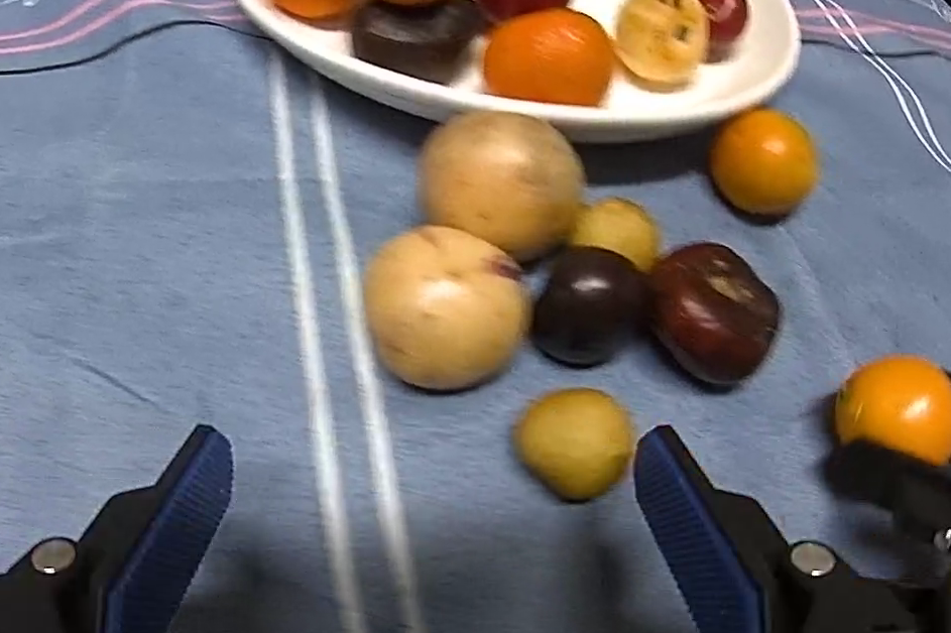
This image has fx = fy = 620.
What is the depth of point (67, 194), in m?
0.184
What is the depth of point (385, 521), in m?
0.135
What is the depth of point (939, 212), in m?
0.209
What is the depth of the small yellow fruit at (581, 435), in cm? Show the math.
Physical size ≈ 2.6 cm
Edge pixels: (537, 480), (616, 401)
Size in pixels = √((616 − 537)² + (480 − 401)²) = 112 px
Depth = focal length × physical size / size in pixels = 620 × 2.6 / 112 = 14.4 cm
